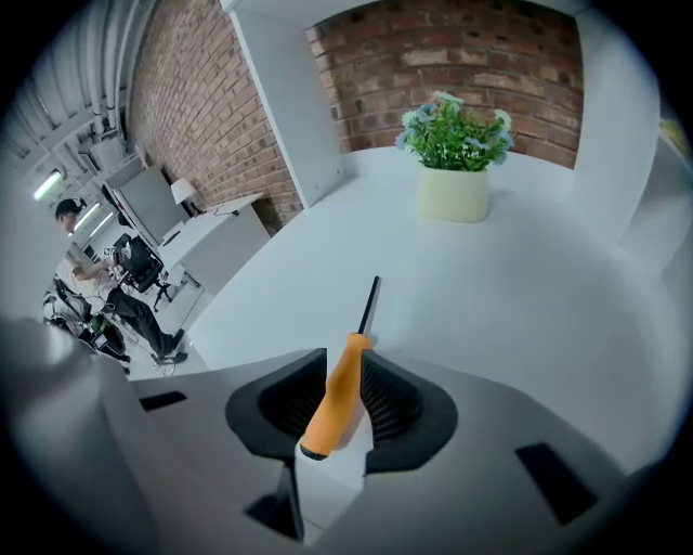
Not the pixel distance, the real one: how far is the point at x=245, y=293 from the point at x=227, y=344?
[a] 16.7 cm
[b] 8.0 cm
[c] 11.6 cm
b
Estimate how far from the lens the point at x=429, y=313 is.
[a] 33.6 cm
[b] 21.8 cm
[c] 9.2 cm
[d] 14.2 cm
d
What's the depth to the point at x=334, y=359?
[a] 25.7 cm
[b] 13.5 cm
b
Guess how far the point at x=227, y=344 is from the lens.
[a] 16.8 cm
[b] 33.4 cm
a
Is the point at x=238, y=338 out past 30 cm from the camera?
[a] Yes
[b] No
b
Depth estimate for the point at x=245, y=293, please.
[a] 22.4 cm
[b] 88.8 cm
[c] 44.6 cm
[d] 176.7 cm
a
